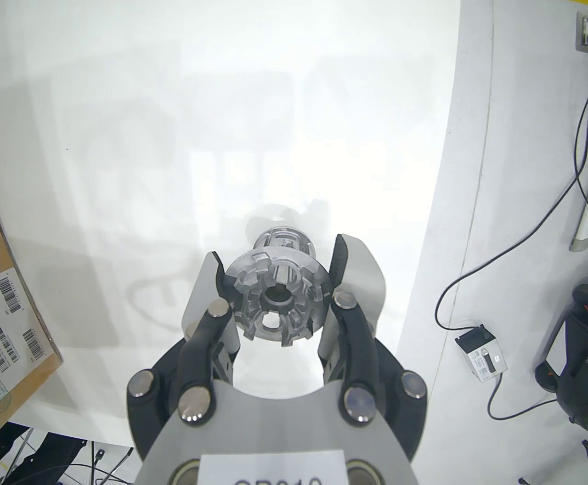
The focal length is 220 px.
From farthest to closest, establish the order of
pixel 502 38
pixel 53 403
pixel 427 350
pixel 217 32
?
pixel 427 350 → pixel 502 38 → pixel 53 403 → pixel 217 32

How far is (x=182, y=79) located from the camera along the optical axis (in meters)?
0.13

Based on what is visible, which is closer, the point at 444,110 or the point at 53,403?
the point at 444,110

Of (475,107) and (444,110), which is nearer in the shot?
(444,110)

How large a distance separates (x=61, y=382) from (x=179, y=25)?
37.3 centimetres

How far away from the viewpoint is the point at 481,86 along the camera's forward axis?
0.58 meters

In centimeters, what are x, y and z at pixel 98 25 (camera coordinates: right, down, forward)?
(-11.6, -13.1, 12.0)

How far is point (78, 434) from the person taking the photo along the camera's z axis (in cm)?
27.9

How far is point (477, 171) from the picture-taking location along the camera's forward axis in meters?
0.66

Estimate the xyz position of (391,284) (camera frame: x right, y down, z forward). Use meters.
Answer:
(0.081, 0.037, 0.176)

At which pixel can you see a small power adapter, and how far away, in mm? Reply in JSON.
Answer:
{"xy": [482, 352], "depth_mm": 813}

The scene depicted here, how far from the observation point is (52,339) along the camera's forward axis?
0.22 meters

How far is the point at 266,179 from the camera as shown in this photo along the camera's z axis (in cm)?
15.2

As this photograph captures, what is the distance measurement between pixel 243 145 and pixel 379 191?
96 mm

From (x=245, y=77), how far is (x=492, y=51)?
85.3 cm

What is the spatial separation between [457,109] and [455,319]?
736mm

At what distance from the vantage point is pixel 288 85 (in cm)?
13.1

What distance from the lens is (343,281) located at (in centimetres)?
8.7
